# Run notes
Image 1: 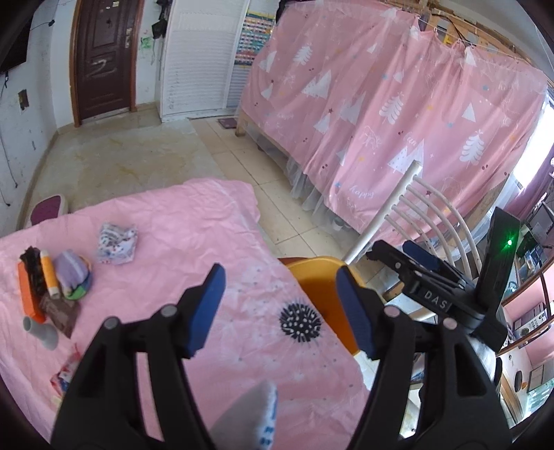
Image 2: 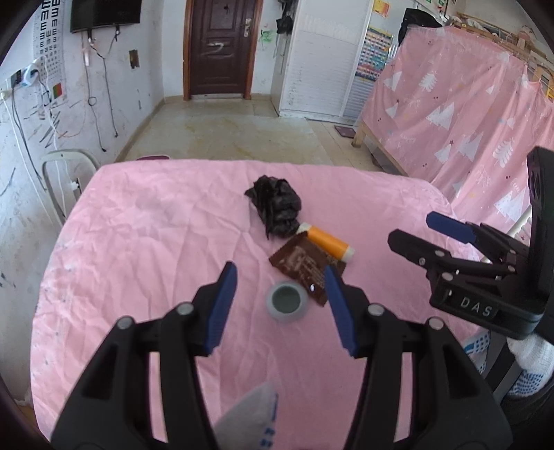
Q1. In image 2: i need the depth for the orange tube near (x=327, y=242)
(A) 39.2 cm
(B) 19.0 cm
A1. B

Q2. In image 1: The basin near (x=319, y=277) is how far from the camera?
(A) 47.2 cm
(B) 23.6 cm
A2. A

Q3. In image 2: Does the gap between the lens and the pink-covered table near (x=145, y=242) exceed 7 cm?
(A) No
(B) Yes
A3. B

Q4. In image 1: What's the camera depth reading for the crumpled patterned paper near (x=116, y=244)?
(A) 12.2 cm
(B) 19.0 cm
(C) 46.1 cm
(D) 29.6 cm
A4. B

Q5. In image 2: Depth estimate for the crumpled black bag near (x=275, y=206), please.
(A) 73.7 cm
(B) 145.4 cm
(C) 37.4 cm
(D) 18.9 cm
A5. D

